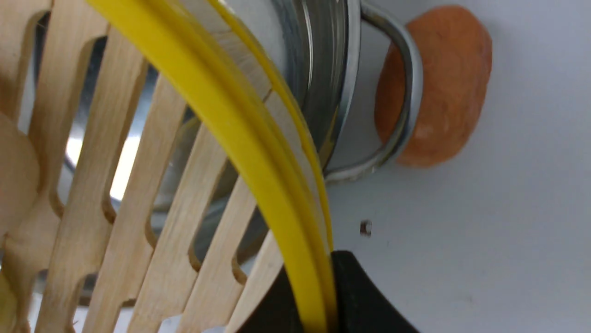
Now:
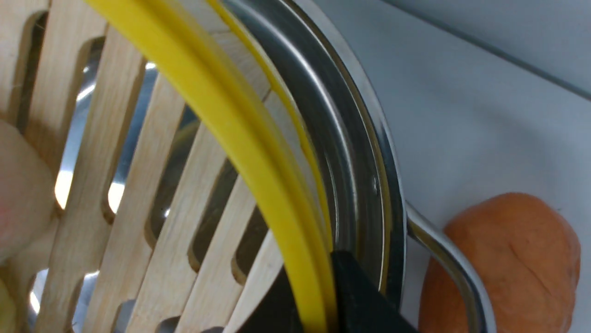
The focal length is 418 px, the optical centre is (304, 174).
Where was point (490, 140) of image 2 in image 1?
out of view
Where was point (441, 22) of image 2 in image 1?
out of view
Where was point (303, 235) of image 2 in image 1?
moved
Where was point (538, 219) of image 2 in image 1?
[458, 15]
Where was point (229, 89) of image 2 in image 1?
moved
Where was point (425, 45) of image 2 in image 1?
out of view
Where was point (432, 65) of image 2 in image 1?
out of view
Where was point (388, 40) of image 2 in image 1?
out of view
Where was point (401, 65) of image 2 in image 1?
out of view
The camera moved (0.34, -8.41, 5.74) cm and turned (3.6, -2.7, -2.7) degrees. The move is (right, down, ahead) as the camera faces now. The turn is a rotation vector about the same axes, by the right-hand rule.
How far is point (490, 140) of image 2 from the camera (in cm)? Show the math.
Same point in image 1: out of view, so can't triangulate
Depth by eye ≈ 21.2 cm
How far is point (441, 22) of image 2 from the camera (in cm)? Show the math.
Same point in image 1: out of view, so can't triangulate
Depth by eye ≈ 22.0 cm
